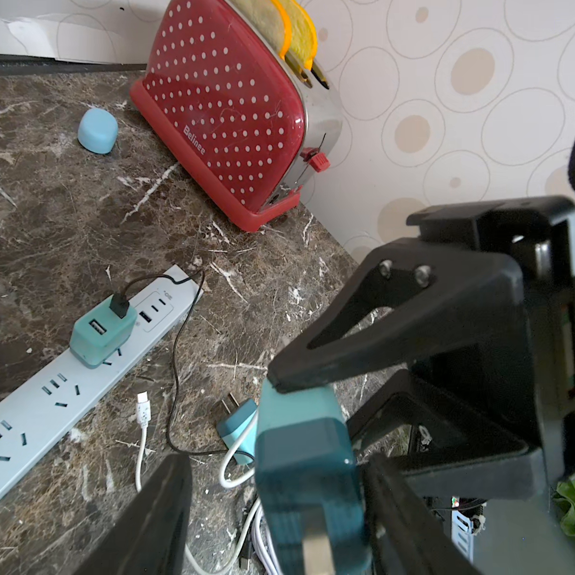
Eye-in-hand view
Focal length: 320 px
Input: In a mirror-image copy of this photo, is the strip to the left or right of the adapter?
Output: Right
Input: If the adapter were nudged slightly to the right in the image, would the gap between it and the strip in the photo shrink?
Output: No
